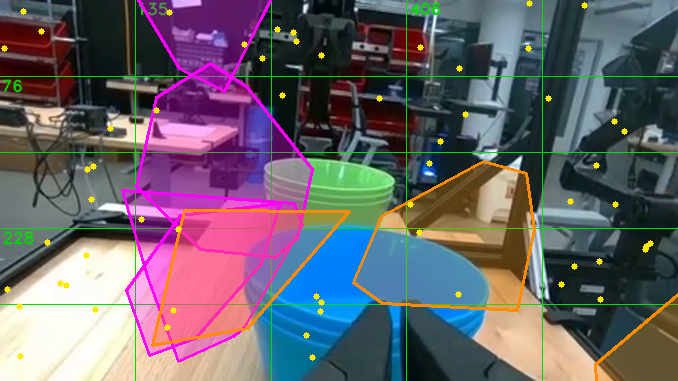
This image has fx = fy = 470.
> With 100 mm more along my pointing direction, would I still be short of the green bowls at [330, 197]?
Yes.
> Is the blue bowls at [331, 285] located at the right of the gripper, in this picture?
No.
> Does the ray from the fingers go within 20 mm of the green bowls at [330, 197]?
No.
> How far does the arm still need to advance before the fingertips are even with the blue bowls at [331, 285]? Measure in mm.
About 157 mm.
